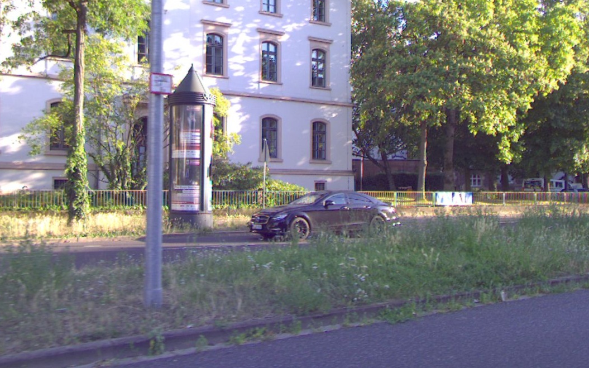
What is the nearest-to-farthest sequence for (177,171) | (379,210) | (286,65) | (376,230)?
(376,230), (379,210), (177,171), (286,65)

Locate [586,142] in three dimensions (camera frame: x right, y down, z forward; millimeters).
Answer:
(17843, -2516, 36357)

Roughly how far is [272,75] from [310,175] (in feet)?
19.8

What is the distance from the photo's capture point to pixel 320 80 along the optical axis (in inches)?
1309

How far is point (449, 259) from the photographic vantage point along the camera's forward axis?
25.6ft

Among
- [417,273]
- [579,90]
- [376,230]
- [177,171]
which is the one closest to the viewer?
[417,273]

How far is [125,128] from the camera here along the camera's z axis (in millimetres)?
25498

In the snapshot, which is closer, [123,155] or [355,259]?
[355,259]

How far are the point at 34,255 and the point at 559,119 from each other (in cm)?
3638

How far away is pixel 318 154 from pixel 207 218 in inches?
607

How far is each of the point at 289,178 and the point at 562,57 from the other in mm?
15733

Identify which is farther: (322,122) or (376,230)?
(322,122)

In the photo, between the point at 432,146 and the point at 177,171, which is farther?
the point at 432,146

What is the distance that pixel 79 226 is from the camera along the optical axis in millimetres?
15538

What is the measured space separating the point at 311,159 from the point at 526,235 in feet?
75.9

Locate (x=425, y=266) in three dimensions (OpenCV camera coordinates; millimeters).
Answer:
(1683, 1025, 7510)

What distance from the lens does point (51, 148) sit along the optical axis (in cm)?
2402

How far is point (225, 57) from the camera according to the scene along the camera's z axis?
2928cm

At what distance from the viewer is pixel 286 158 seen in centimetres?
3160

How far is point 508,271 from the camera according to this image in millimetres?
7903

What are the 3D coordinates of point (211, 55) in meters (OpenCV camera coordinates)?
(-4.51, -6.66, 29.03)

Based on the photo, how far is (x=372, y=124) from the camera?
36.1 metres

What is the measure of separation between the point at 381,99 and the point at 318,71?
801 cm
